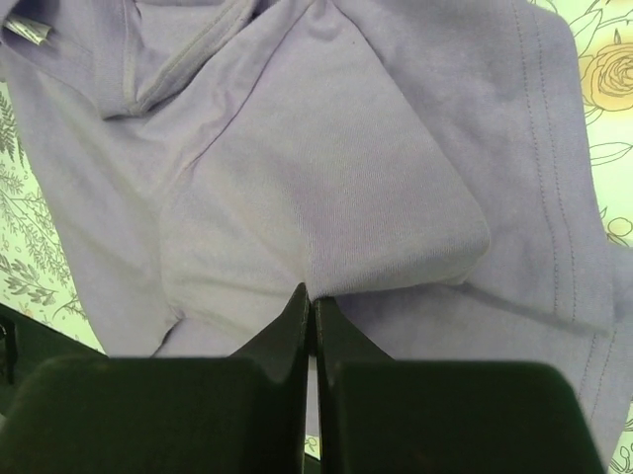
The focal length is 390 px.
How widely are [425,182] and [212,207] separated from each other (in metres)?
0.106

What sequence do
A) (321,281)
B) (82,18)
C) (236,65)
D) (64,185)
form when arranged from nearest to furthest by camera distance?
(321,281), (236,65), (82,18), (64,185)

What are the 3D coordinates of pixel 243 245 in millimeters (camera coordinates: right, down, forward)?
(-35, 2, 188)

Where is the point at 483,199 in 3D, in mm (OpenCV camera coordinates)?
(76, -19, 176)

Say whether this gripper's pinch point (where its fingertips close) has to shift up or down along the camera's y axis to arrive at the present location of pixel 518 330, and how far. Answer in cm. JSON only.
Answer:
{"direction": "down", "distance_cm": 2.3}

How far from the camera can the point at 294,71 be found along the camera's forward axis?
18.8 cm

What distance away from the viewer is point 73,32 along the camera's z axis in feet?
0.788

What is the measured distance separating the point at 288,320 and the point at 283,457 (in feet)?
0.148

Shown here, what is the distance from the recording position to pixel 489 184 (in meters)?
0.175

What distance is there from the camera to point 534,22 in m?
0.158

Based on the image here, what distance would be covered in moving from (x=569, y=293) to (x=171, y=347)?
0.235 metres

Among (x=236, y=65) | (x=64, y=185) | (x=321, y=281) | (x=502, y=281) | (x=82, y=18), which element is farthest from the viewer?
(x=64, y=185)

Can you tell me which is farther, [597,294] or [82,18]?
[82,18]

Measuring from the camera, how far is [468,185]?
0.584 feet

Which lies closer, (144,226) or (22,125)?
(144,226)

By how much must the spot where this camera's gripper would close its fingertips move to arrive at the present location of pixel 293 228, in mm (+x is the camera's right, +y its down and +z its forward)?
(-9, -25, 15)

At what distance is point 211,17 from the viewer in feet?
0.675

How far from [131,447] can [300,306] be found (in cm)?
8.7

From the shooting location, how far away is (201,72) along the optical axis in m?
0.208

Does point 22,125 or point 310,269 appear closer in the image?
point 310,269

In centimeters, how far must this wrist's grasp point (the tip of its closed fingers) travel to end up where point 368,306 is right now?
5.6

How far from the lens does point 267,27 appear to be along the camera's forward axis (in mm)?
191

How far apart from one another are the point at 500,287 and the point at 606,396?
0.068m

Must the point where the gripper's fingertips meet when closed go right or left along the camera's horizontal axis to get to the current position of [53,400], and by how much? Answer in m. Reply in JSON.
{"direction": "left", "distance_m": 0.020}

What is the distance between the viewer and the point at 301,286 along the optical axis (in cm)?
14.0

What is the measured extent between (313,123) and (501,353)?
14.1cm

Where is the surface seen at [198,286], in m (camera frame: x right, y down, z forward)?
(-0.065, 0.025, 0.211)
